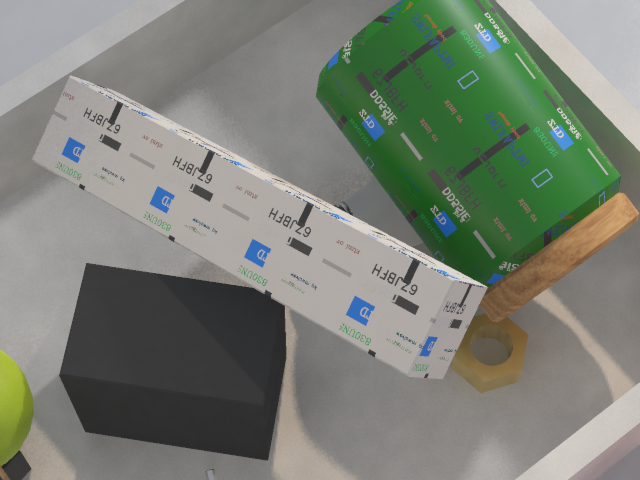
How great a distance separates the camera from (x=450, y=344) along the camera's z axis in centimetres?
60.8

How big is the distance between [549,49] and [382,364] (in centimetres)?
16.9

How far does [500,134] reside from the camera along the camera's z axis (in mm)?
636

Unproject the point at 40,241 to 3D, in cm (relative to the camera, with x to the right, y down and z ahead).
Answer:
(-13.8, 0.1, 74.5)

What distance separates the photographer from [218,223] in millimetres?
630

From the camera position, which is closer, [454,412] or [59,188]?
[454,412]

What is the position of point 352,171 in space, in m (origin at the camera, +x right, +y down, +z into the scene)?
(0.016, -0.035, 0.762)

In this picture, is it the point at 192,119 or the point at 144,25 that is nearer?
the point at 144,25

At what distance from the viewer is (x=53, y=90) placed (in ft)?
2.309

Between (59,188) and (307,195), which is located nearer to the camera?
(307,195)

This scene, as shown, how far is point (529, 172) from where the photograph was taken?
634 mm

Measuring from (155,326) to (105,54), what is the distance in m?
0.146

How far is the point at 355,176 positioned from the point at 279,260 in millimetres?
155

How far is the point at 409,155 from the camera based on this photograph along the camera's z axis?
64.7cm

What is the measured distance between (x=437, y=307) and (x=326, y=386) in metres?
0.146

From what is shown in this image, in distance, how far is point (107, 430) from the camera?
696 mm

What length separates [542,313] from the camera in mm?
731
